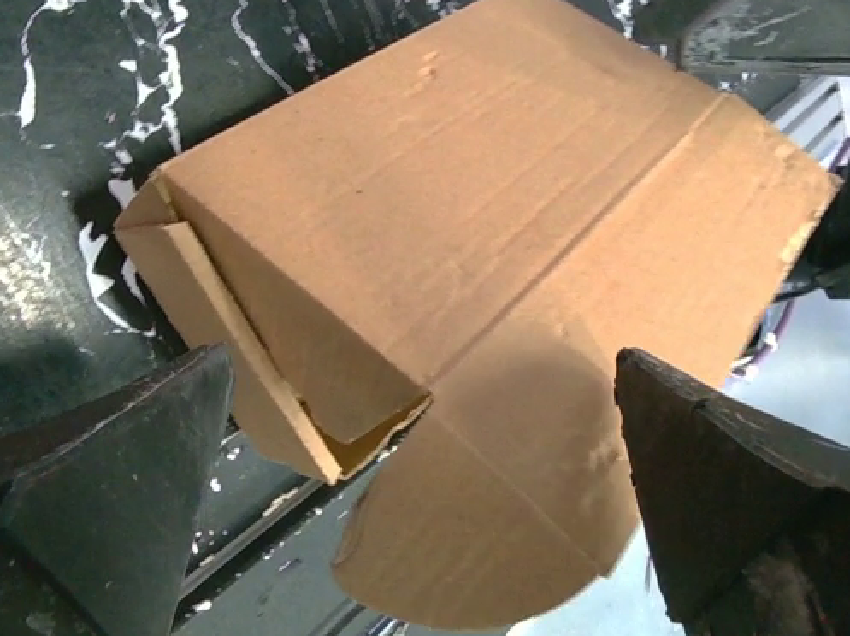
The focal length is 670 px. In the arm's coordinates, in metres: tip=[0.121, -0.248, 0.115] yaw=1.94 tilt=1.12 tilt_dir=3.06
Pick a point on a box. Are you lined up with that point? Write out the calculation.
Box: pixel (510, 200)
Where the gripper would land if lowered vertically: (418, 361)
Error right in the picture ≈ 0.037 m
Error up in the picture ≈ 0.043 m
Picture right, in the arm's axes = (cos(yaw), sin(yaw)) = (cos(1.94), sin(1.94)) = (-0.361, 0.933)
Picture up, in the arm's axes = (-sin(yaw), cos(yaw)) = (-0.933, -0.361)
Move = error right × picture right + error up × picture up = 0.037 × (-0.361, 0.933) + 0.043 × (-0.933, -0.361) = (-0.053, 0.019) m
Goal = tip + move = (0.121, -0.248) + (-0.053, 0.019) = (0.068, -0.229) m
Length of the move = √((-0.053)² + 0.019²) = 0.056 m
Lined up (within 0.02 m)? 0.056 ≥ 0.02, so no
